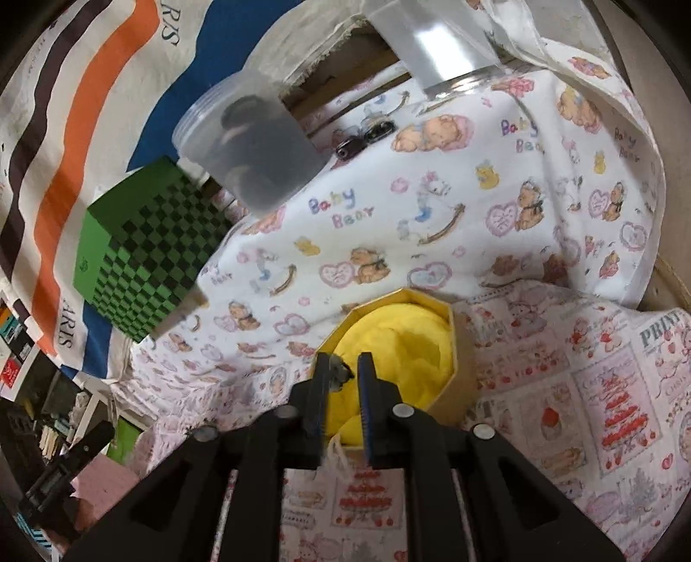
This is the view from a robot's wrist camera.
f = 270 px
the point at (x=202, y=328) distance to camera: 26.3 cm.
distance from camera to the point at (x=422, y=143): 12.8 cm.
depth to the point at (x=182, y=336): 28.2 cm.
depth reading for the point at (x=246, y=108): 14.2 cm.
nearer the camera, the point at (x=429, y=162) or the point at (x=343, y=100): The point at (x=429, y=162).
